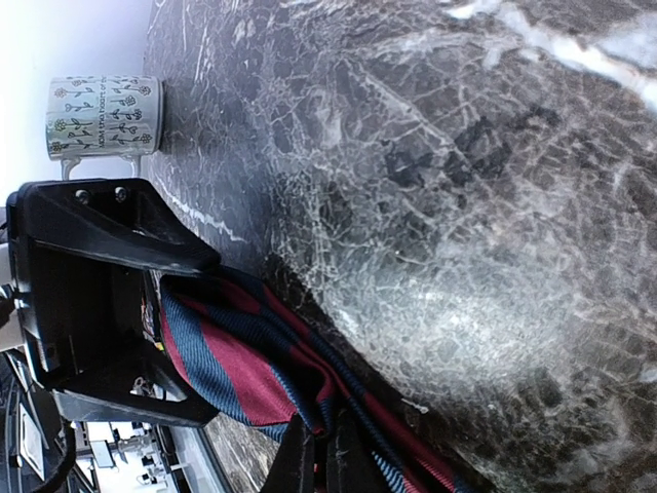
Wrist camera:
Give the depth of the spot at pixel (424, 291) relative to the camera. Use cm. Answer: approximately 7.2 cm
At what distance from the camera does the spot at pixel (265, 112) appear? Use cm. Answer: approximately 12.4 cm
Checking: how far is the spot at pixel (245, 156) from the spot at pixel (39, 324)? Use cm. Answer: approximately 11.7 cm
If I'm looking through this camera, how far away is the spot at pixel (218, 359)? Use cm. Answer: approximately 10.9 cm
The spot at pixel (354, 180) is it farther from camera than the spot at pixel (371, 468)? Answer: yes
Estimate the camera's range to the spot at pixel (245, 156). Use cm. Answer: approximately 14.3 cm
